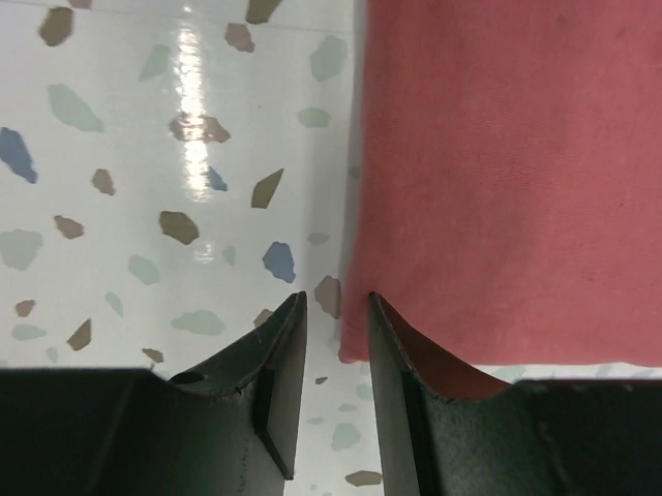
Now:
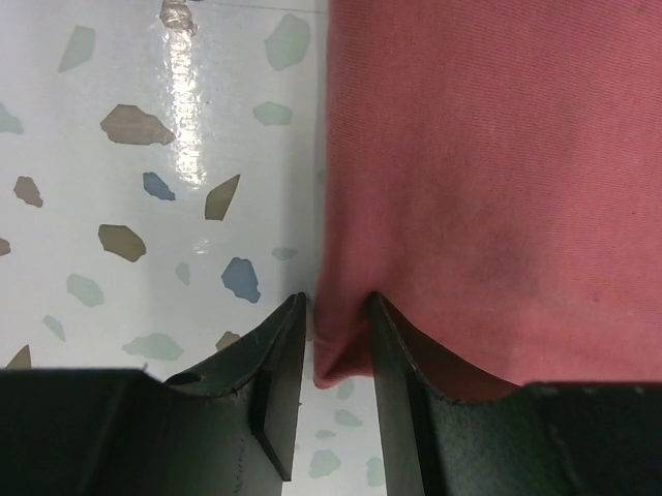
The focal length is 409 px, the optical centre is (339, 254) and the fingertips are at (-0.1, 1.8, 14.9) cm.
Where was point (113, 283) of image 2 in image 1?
[168, 264]
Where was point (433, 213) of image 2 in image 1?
[449, 203]
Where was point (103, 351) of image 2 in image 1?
[154, 326]
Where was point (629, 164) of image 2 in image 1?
[615, 162]
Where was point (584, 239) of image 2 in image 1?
[579, 226]
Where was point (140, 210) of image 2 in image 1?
[196, 199]
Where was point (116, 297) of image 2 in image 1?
[170, 276]
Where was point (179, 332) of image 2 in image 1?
[222, 309]
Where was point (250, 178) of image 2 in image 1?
[292, 172]
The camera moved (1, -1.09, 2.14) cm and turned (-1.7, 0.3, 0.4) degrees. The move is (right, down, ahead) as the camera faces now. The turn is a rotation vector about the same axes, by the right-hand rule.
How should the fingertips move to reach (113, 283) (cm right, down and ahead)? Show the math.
Same point in image 1: (168, 264)
Lens distortion: small
Corrected for the turn = (168, 264) rotated by (1.7, -0.3, -0.4) degrees = (166, 253)
Parallax in x = 166 - 113 = 53 px
Pixels from centre = 166 - 339 = -173 px
Depth = (focal length * move right - pixels from centre * move ahead) / parallax = (409 * 1 - (-173) * 2.14) / 53 = (409 - (-370.22)) / 53 = 779.22 / 53 = 14.7 cm
Right of the camera = (x - centre x) * depth / focal length = (113 - 339) * 14.7 / 409 = -8.1 cm
Down from the camera = (y - centre y) * depth / focal length = (283 - 254) * 14.7 / 409 = 1.0 cm
Offset = (right, down, depth) - fingertips = (-8.1, 1.0, 14.7) - (-0.1, 1.8, 14.9) = (-8.0, -0.8, -0.2) cm
Between the fingers? no
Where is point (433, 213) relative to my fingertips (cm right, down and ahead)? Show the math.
Same point in image 1: (449, 203)
Lens distortion: small
Corrected for the turn = (449, 203) rotated by (1.7, -0.3, -0.4) degrees = (447, 190)
Parallax in y = 190 - 213 = -23 px
Pixels from centre = 190 - 254 = -64 px
Depth = (focal length * move down - pixels from centre * move ahead) / parallax = (409 * (-1.09) - (-64) * 2.14) / (-23) = (-445.81 - (-136.96)) / (-23) = -308.85 / (-23) = 13.4 cm
Right of the camera = (x - centre x) * depth / focal length = (433 - 339) * 13.4 / 409 = 3.1 cm
Down from the camera = (y - centre y) * depth / focal length = (213 - 254) * 13.4 / 409 = -1.3 cm
Offset = (right, down, depth) - fingertips = (3.1, -1.3, 13.4) - (-0.1, 1.8, 14.9) = (3.2, -3.1, -1.5) cm
Between the fingers? no
